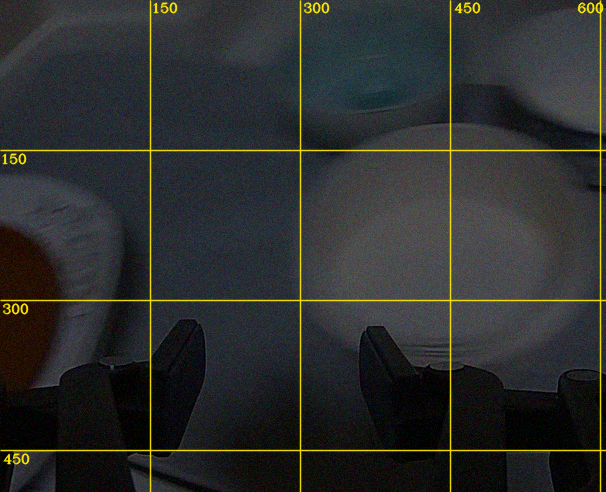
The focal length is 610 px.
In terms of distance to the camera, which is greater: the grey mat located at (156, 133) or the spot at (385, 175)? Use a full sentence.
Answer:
In this photo, of the grey mat located at (156, 133) and the spot at (385, 175), the more distant one is the grey mat located at (156, 133).
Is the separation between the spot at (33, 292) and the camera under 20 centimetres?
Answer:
No.
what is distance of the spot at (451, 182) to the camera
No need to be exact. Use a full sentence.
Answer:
The camera is separated from the spot at (451, 182) by 30 centimetres.
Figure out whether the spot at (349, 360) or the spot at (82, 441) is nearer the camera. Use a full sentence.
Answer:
Between the spot at (82, 441) and the spot at (349, 360), the one closer to the camera is the spot at (82, 441).
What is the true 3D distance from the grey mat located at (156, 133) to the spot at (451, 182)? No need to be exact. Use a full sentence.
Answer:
The 3D distance between the grey mat located at (156, 133) and the spot at (451, 182) comes to 21 centimetres.
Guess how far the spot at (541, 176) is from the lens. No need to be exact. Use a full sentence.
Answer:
The range from the camera to the spot at (541, 176) is 26 centimetres.
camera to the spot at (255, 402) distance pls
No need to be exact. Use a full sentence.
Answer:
The spot at (255, 402) lies at roughly 27 centimetres from the camera.
